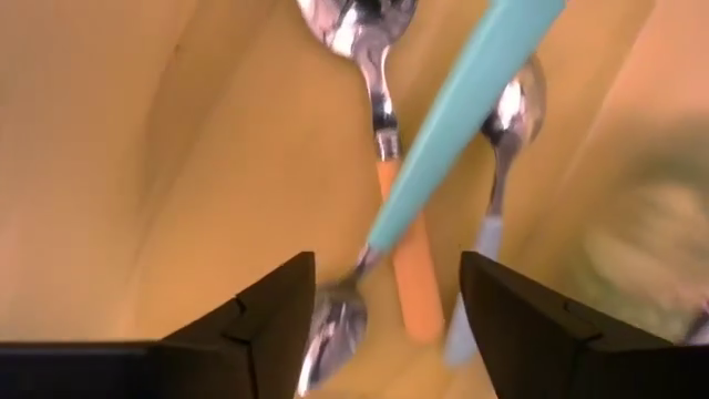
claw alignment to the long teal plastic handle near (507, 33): 35 mm right / 67 mm up
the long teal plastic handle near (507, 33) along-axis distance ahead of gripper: 22 mm
